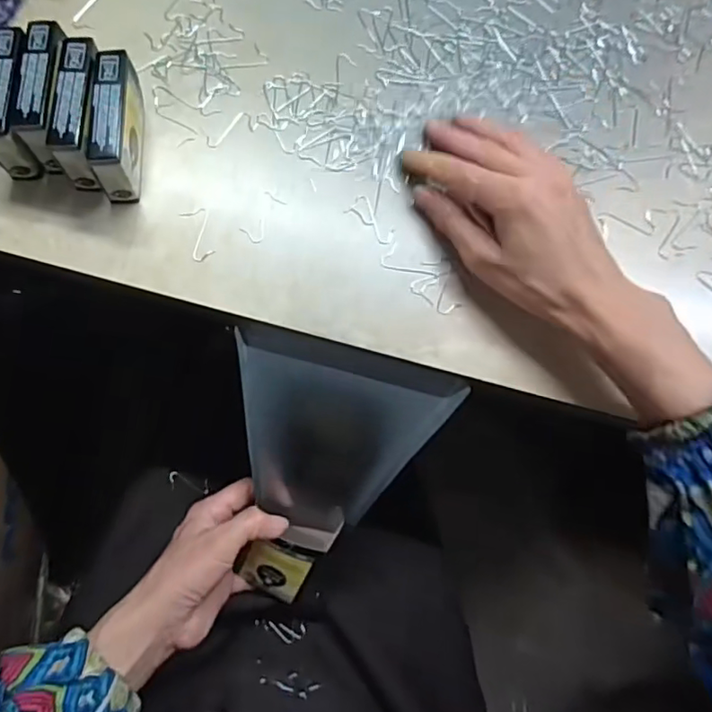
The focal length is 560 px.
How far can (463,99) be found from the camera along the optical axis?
0.39 metres

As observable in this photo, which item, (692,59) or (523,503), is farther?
(523,503)

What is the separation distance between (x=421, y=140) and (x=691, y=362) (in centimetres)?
19.9

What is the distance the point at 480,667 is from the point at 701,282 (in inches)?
34.64

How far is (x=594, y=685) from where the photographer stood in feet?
3.33

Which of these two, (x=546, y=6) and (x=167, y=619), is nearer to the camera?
(x=167, y=619)

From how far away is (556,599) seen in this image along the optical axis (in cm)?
106.7

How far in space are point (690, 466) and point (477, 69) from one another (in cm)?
27.6

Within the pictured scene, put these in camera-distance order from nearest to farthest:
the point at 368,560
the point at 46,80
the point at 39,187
the point at 46,80 < the point at 39,187 < the point at 368,560

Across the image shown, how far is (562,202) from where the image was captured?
0.33m

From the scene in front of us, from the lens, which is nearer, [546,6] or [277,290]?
[277,290]

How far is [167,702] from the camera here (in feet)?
1.27

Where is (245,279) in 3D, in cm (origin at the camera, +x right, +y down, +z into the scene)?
(-7.3, -5.0, 34.4)

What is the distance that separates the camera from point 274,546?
1.367 ft

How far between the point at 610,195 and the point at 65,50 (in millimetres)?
358

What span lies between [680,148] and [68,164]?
0.40 metres

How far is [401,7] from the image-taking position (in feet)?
1.31

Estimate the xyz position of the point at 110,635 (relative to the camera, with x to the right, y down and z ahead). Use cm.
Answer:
(-15.6, 17.2, 34.7)

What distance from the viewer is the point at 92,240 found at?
0.33m

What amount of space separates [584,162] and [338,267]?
0.600ft

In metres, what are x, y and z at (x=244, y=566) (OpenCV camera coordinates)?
(-0.092, 0.161, 0.448)

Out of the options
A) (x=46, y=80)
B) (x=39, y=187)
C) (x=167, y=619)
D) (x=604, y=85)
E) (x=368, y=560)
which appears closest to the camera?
(x=46, y=80)

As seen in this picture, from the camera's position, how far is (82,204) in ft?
1.08
